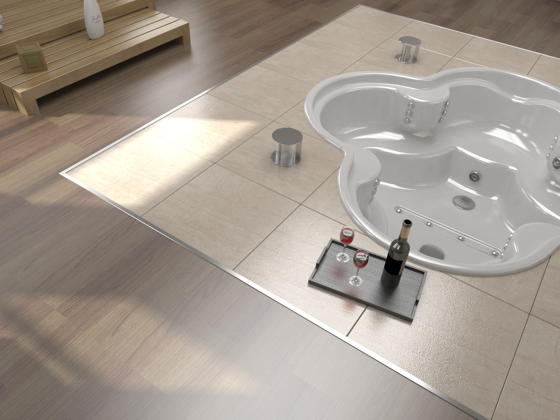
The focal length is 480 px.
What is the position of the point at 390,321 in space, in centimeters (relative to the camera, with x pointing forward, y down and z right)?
(172, 40, 39)

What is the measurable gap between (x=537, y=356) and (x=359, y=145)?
6.21 feet

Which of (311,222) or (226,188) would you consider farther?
(226,188)

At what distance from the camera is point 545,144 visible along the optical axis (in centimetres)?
319

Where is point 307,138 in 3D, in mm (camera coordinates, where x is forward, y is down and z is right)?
(2577, -382, 144)

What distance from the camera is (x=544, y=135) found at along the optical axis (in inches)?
126

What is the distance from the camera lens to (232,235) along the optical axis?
2.01 metres

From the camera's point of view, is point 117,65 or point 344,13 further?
point 344,13

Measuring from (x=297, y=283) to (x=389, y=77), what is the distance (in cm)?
186

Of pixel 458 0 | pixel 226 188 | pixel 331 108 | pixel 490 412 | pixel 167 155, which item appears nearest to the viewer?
pixel 490 412

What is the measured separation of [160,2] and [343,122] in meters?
1.92

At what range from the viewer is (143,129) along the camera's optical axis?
256cm

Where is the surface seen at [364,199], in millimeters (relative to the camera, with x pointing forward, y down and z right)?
(2489, -52, 434)

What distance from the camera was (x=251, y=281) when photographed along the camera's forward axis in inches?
71.9

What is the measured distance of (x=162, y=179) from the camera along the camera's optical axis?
89.0 inches

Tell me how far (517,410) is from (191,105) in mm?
2155

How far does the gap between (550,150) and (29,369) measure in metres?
3.14

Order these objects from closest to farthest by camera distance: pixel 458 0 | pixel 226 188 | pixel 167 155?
1. pixel 226 188
2. pixel 167 155
3. pixel 458 0

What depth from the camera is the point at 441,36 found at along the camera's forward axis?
372 centimetres

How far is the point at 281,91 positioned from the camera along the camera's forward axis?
116 inches

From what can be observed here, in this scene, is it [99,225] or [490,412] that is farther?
[99,225]

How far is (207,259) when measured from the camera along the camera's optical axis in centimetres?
190

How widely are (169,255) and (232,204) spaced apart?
39 centimetres
